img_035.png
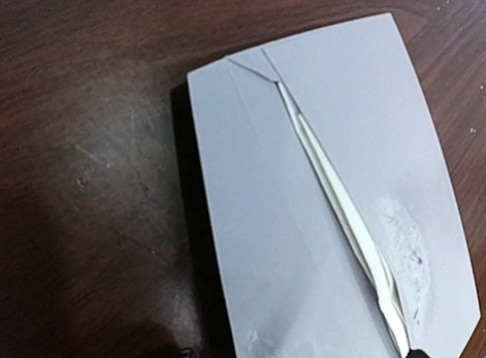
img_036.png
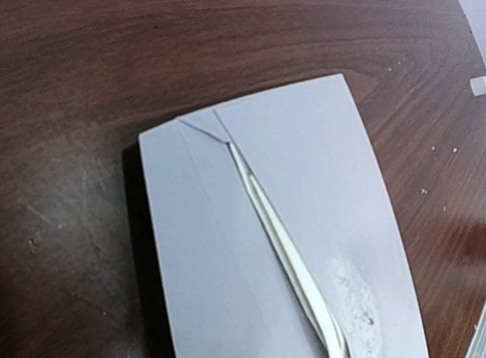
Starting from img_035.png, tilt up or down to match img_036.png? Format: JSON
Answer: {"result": "up"}
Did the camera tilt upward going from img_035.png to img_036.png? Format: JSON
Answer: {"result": "yes"}
